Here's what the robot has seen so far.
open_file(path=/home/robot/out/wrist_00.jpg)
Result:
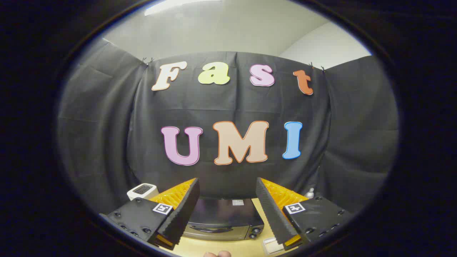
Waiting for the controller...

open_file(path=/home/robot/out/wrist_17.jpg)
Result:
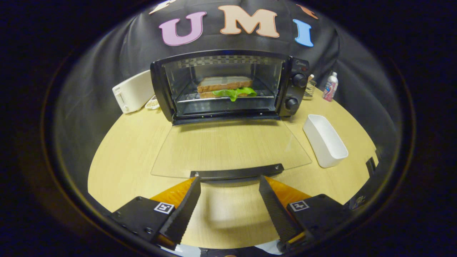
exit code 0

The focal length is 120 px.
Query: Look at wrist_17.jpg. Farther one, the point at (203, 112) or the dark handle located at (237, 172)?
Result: the point at (203, 112)
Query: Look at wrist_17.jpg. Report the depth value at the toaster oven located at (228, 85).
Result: 22.1 cm
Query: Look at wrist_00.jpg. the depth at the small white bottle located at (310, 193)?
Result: 47.9 cm
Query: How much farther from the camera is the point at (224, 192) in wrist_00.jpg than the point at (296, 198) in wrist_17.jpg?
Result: 64.0 cm
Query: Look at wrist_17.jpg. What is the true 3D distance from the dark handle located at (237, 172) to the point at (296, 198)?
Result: 9.9 cm
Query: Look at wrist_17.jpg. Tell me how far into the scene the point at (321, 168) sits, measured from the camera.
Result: 18.8 cm
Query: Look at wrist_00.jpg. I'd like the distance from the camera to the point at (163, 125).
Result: 70.6 cm
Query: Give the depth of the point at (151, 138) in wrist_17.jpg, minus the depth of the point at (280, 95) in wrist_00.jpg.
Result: -53.9 cm
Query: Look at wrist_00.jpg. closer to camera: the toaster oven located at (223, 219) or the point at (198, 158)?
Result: the toaster oven located at (223, 219)
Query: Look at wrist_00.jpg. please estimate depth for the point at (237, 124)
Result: 74.6 cm
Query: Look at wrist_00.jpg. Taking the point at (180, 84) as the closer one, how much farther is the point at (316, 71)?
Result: 11.9 cm
